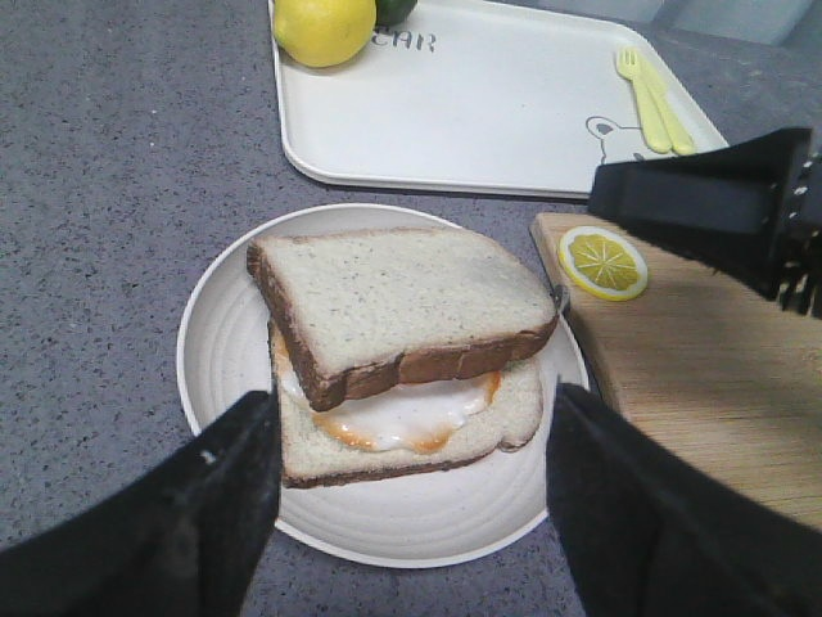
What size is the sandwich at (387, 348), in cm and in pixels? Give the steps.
True size ~ 13.5 cm
Opposite edges: (272, 364), (554, 327)
Size in the image = sqrt((554 - 272)**2 + (364 - 327)**2) = 284 px
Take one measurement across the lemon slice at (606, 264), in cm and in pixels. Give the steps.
True size ~ 5.8 cm
Opposite edges: (560, 242), (647, 285)
Size in the image = sqrt((647 - 560)**2 + (285 - 242)**2) = 97 px
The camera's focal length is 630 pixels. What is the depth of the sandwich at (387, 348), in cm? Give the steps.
Depth = focal length * true size / size in the image = 630 * 13.5 / 284 = 29.9 cm
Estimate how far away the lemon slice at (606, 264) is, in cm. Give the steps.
Depth = focal length * true size / size in the image = 630 * 5.8 / 97 = 37.7 cm
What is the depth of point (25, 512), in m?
0.243
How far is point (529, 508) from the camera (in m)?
0.280
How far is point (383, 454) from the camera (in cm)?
27.6
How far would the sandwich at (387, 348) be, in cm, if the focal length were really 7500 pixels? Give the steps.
Depth = focal length * true size / size in the image = 7500 * 13.5 / 284 = 356.5 cm
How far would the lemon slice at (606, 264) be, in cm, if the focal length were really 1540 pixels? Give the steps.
Depth = focal length * true size / size in the image = 1540 * 5.8 / 97 = 92.1 cm
